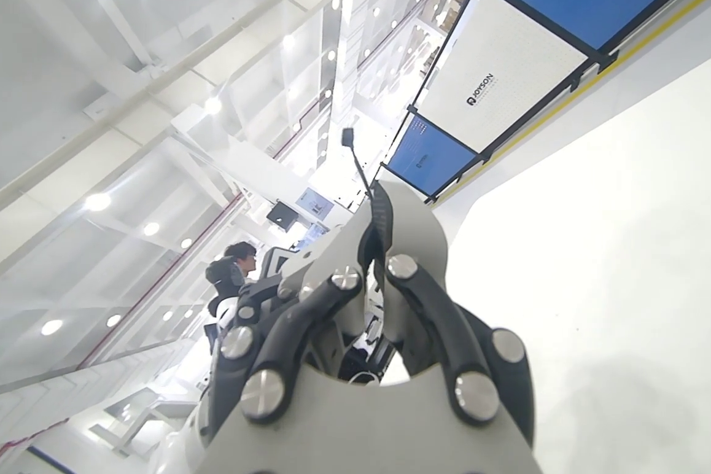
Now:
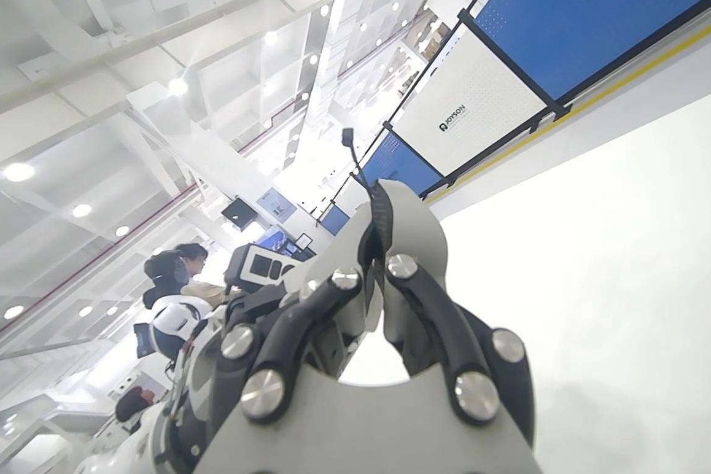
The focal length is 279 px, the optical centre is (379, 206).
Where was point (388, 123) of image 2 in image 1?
[412, 106]
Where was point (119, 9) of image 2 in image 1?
[153, 42]
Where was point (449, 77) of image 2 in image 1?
[472, 46]
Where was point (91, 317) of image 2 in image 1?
[172, 320]
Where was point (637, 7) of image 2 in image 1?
out of view
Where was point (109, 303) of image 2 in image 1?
[185, 307]
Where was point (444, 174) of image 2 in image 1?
[478, 151]
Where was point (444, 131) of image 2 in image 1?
[472, 105]
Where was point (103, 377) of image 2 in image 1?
[190, 371]
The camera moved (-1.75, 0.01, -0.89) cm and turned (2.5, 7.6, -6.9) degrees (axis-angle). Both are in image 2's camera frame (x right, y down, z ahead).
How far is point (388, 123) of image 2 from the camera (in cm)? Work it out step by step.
Same point in image 1: (412, 106)
Lens distortion: small
Without the rotation = (412, 106) rotated by (-2.5, -7.6, 6.9) degrees = (385, 123)
Shift in x = 385 - 388 = -3 px, too small to triangulate
Depth by eye ≈ 322.5 cm
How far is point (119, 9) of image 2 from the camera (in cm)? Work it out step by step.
Same point in image 1: (153, 42)
Lens distortion: too large to triangulate
Depth by eye ≈ 467.3 cm
